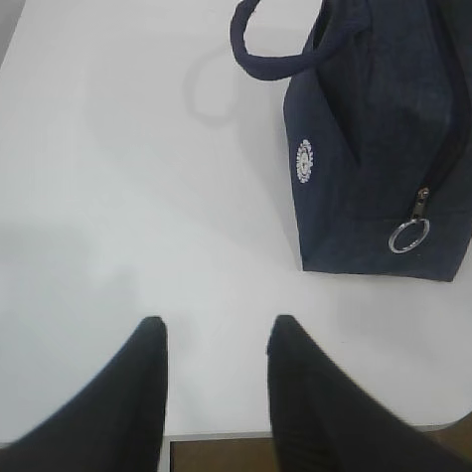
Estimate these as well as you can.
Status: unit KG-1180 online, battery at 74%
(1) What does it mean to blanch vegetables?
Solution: Boil briefly, then chill in ice water
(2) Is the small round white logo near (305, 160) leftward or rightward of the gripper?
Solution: Right
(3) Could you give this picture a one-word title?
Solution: Pouch
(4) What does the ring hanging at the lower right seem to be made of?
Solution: Silvery metal
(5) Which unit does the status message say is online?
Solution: KG-1180
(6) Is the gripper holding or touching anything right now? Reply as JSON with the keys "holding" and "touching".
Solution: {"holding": null, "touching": null}
